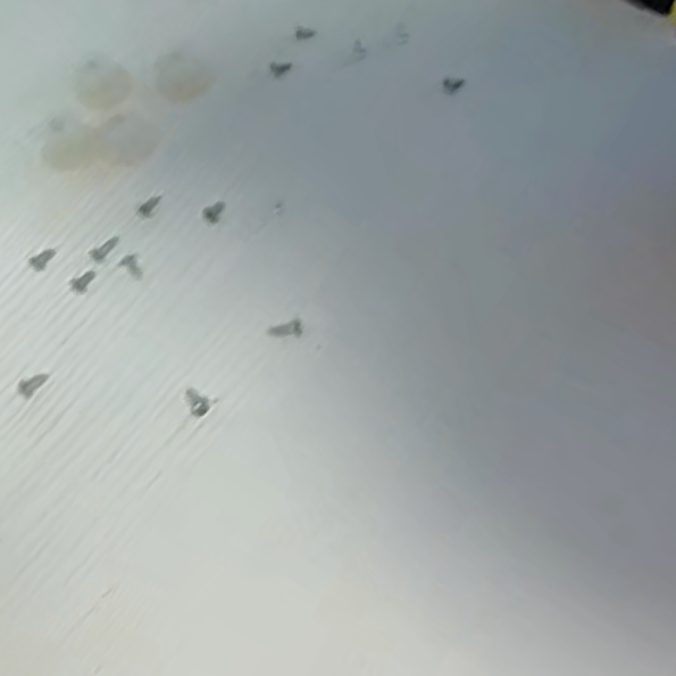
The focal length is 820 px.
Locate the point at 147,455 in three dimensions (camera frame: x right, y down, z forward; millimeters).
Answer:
(-67, 42, 298)

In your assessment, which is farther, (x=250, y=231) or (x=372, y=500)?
(x=250, y=231)

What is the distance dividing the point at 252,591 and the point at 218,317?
10.2 centimetres

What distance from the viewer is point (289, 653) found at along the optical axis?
284mm

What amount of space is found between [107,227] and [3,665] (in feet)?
0.546

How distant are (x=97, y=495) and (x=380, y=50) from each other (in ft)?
0.745

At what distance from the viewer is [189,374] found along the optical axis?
1.018ft

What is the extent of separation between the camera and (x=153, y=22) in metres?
0.394

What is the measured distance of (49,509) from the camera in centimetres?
29.3

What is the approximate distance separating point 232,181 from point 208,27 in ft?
0.299

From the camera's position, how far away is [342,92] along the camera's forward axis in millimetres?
367

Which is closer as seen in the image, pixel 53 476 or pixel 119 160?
pixel 53 476

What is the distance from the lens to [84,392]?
0.311 metres

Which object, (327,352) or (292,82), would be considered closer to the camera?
(327,352)

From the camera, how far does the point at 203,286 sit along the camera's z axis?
32.8cm

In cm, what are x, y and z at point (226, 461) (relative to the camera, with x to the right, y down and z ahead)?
(-4.0, 4.4, 29.9)

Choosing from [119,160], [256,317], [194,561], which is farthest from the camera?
[119,160]

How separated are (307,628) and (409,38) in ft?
0.845

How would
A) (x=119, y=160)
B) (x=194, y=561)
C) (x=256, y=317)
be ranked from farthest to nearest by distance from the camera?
(x=119, y=160) → (x=256, y=317) → (x=194, y=561)

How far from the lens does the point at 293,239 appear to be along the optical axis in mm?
335

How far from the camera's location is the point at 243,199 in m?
0.345

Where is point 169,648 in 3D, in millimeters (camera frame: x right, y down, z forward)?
(-55, 103, 280)

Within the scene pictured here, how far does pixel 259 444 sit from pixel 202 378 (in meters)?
0.033
